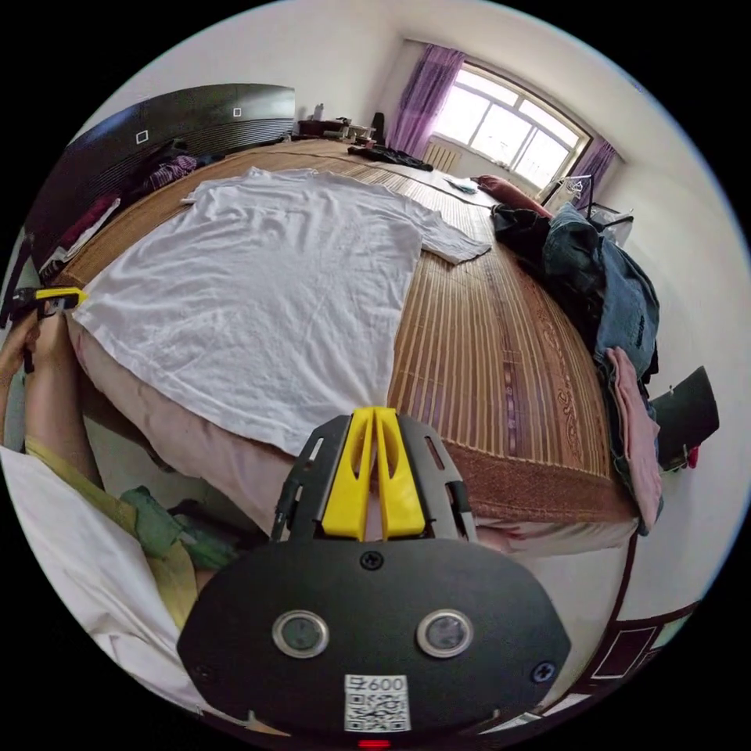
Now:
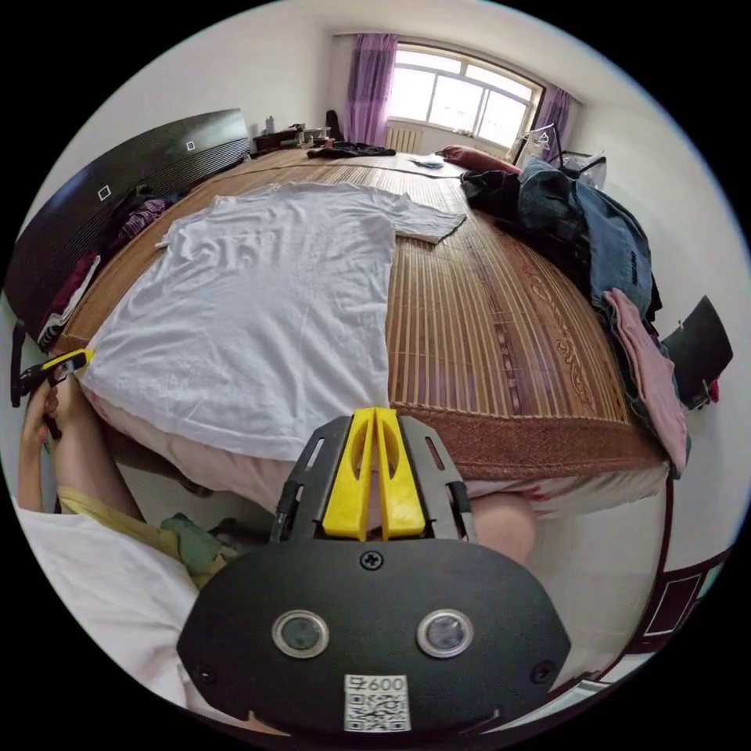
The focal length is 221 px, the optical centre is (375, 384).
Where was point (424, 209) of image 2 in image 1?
[452, 230]
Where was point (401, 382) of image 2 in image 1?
[406, 405]
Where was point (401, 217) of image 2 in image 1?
[429, 232]
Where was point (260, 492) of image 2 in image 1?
[235, 488]
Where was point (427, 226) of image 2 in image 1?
[451, 247]
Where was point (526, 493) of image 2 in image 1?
[506, 530]
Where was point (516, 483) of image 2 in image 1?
[500, 521]
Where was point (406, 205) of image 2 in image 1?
[435, 222]
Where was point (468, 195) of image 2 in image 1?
[497, 228]
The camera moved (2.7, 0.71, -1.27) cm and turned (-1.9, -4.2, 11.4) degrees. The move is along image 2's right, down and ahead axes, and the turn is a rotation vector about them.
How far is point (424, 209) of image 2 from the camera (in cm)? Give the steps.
Same point in image 1: (452, 230)
Lens distortion: too large to triangulate
Depth ≈ 52.8 cm
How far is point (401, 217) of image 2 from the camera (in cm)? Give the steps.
Same point in image 1: (429, 232)
Lens distortion: too large to triangulate
Depth ≈ 48.0 cm
